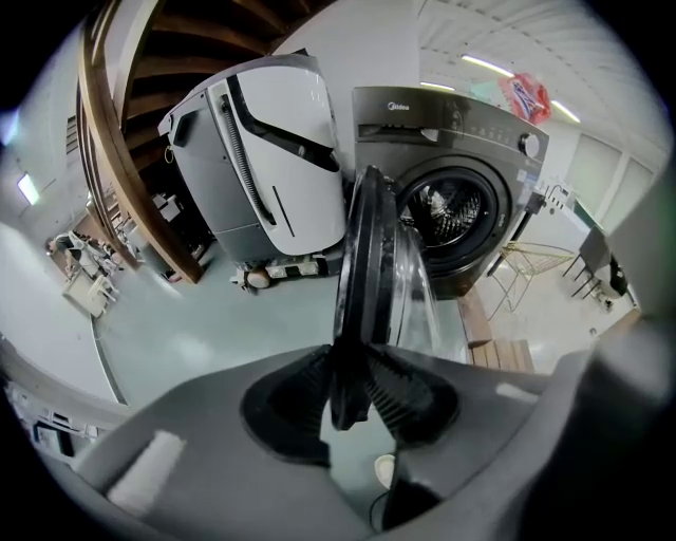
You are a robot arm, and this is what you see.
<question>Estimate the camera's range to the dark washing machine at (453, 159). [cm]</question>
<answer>30.6 cm</answer>
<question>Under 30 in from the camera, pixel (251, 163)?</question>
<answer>yes</answer>
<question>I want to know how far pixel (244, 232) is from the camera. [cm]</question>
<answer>66.1 cm</answer>
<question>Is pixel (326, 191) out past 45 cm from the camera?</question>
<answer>yes</answer>
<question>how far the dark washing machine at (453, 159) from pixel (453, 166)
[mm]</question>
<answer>21 mm</answer>
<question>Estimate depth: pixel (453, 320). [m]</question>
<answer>0.704 m</answer>
